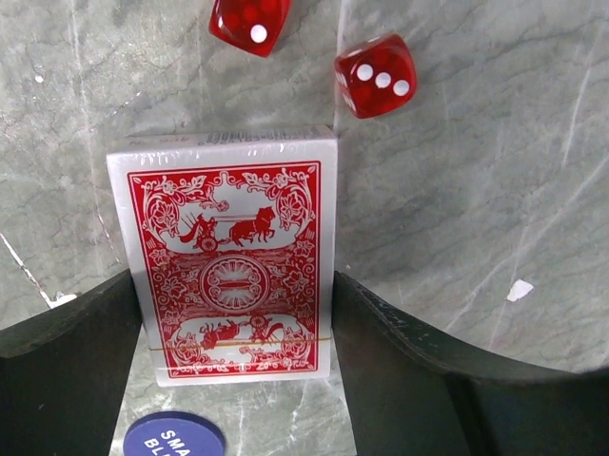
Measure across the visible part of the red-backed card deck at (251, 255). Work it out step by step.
Actual span: about 6.4 cm
Edge pixels: (129, 263), (333, 250)
Span in the image = sqrt((333 - 129)^2 + (263 - 250)^2) = 204 px
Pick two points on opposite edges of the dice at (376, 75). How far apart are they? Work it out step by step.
Actual span: about 1.9 cm
Edge pixels: (363, 43), (390, 110)
Span in the image = sqrt((390 - 363)^2 + (110 - 43)^2) = 72 px
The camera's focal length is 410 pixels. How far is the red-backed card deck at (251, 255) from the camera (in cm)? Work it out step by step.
Depth = focal length * actual span / span in the image = 410 * 6.4 / 204 = 12.9 cm
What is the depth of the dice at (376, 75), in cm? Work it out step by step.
Depth = focal length * actual span / span in the image = 410 * 1.9 / 72 = 10.8 cm
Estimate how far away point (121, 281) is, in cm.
12.5
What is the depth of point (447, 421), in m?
0.061
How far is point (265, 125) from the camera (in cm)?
12.9
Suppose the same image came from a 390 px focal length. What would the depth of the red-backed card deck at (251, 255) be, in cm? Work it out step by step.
Depth = focal length * actual span / span in the image = 390 * 6.4 / 204 = 12.2 cm
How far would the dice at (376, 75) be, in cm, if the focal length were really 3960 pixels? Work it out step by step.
Depth = focal length * actual span / span in the image = 3960 * 1.9 / 72 = 104.5 cm
